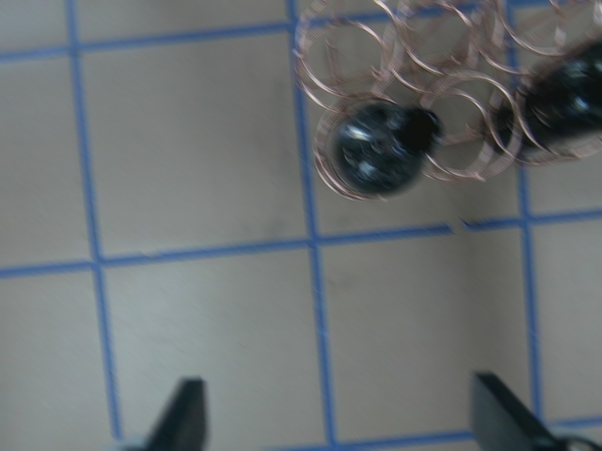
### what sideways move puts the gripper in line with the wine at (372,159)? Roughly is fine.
Best guess: 3 centimeters to the right.

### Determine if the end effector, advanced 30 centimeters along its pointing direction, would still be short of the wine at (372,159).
no

